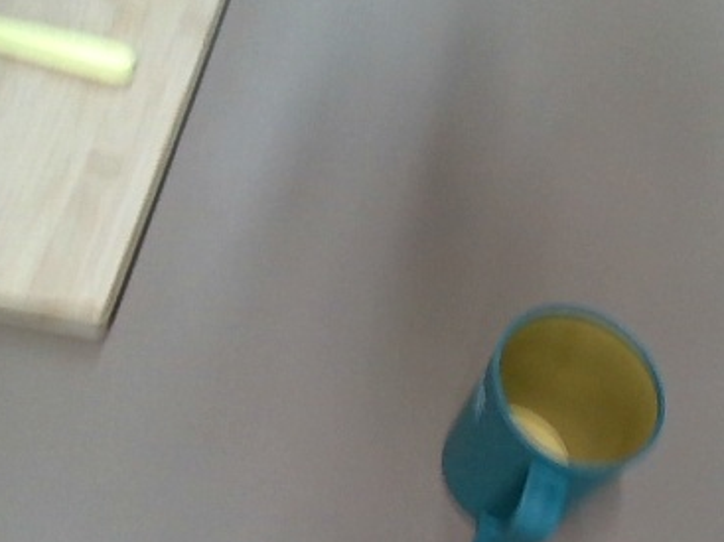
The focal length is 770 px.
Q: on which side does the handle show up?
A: left
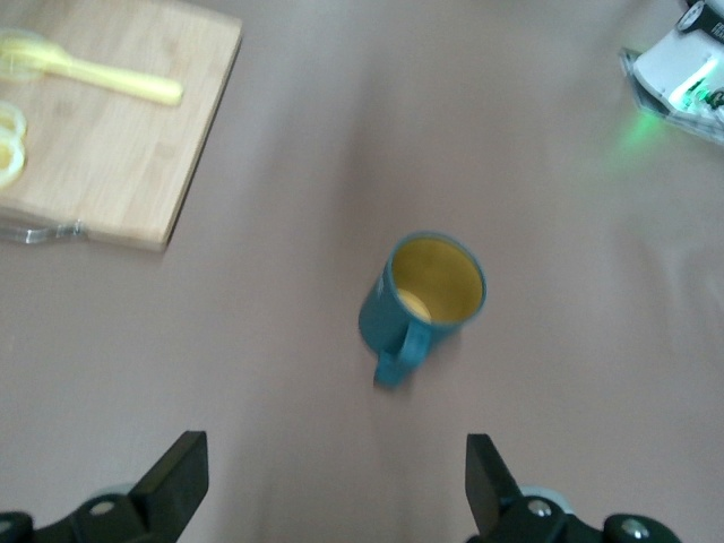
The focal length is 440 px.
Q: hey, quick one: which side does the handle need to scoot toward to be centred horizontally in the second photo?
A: right
